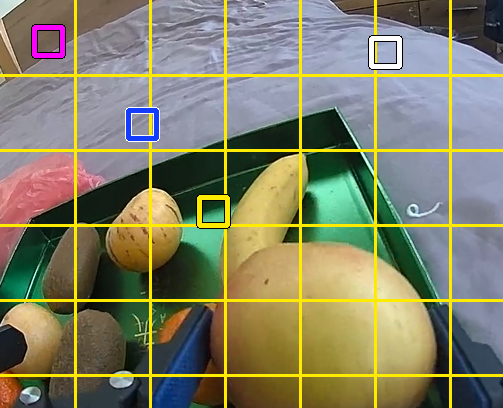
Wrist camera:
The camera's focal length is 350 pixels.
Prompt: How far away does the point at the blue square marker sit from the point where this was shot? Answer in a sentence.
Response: The distance from the camera to the point at the blue square marker is 41.5 cm.

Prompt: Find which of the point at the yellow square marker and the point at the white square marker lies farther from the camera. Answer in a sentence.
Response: Between the point at the yellow square marker and the point at the white square marker, the more distant from the lens is the point at the white square marker.

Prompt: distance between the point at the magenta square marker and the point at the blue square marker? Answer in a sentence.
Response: The real-world distance between the point at the magenta square marker and the point at the blue square marker is approximately 154.3 cm.

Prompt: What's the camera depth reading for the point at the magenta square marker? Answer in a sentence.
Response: Along the camera's viewing axis, the point at the magenta square marker is 141.1 cm out.

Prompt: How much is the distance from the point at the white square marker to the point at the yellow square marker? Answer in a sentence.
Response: The distance from the point at the white square marker to the point at the yellow square marker is 30.7 cm.

